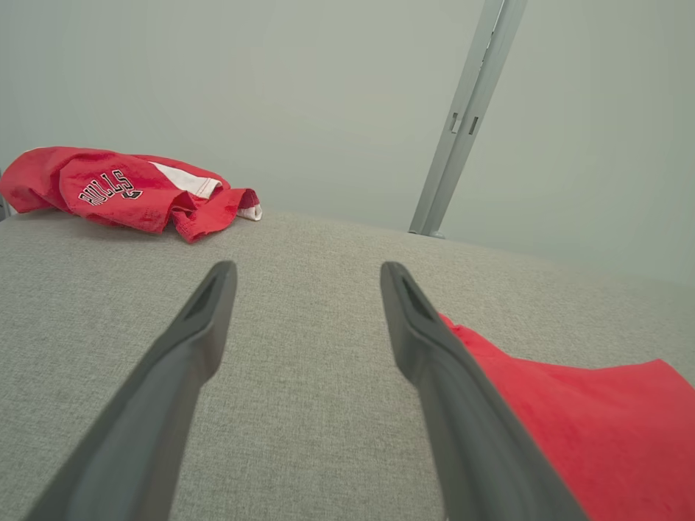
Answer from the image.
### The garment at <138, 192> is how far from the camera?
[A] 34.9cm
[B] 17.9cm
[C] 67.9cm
[A] 34.9cm

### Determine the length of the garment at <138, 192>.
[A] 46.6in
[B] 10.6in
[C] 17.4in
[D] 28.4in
[B] 10.6in

